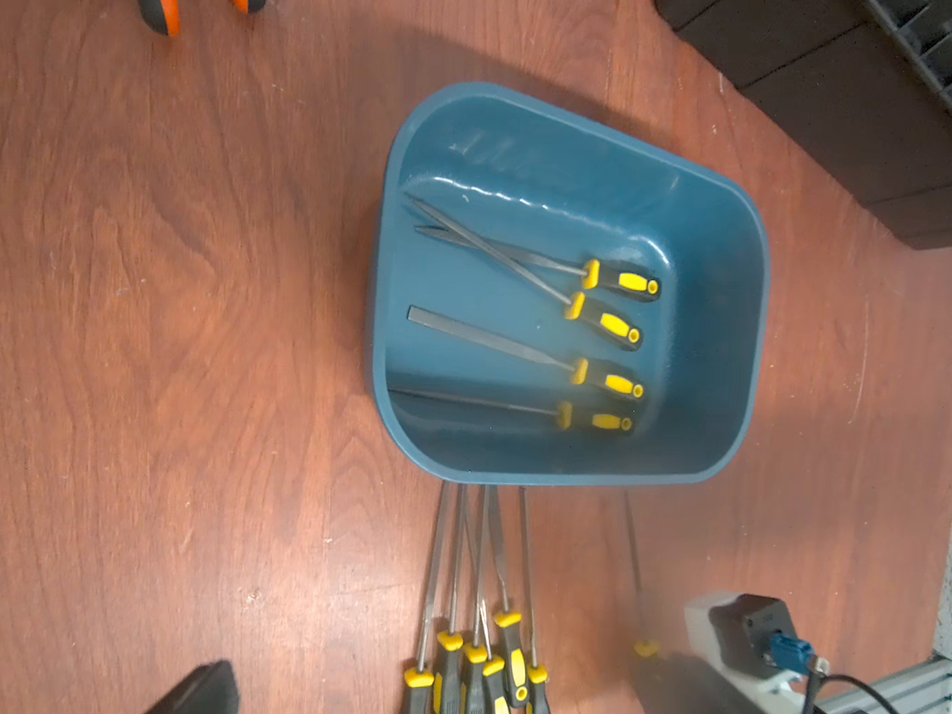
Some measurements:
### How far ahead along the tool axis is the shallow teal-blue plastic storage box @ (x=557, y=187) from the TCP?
24.2 centimetres

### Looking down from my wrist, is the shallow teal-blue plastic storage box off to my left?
No

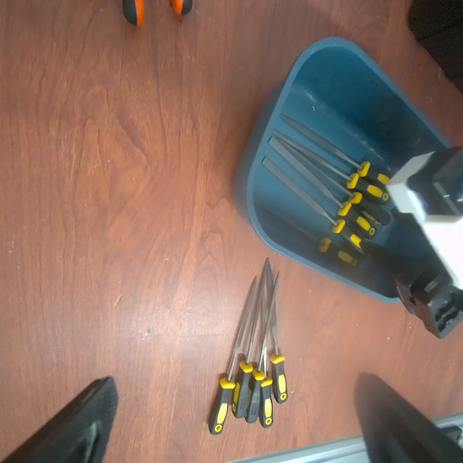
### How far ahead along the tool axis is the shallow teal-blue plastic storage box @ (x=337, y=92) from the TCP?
22.3 centimetres

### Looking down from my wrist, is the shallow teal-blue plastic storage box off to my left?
No

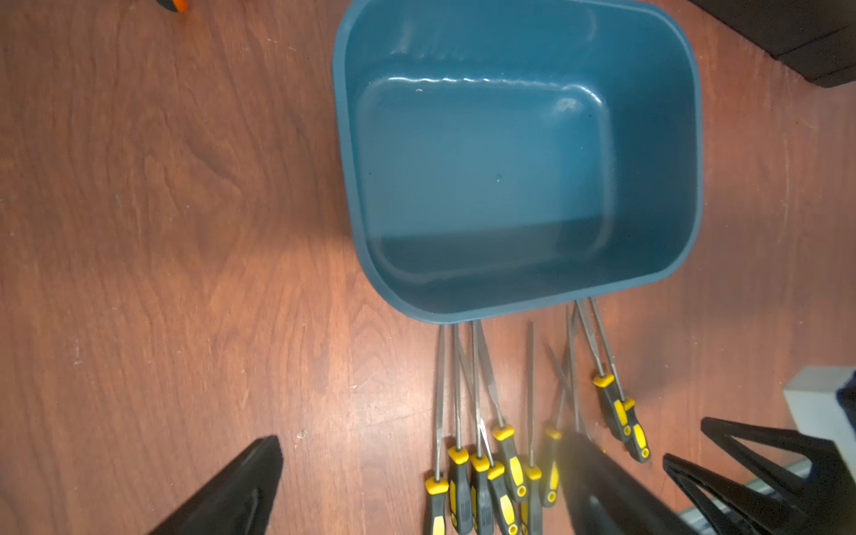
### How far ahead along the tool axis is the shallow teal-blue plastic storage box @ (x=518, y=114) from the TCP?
20.2 centimetres

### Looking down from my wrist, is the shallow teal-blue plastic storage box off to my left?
No

